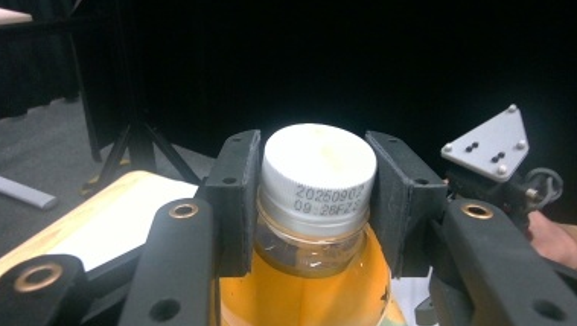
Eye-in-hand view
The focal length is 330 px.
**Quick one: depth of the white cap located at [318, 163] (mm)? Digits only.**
93

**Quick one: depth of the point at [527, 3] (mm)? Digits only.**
736

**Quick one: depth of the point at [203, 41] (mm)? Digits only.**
1144

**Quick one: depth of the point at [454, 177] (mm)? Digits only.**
289

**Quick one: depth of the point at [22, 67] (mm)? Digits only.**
1885

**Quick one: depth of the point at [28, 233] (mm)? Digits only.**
1212

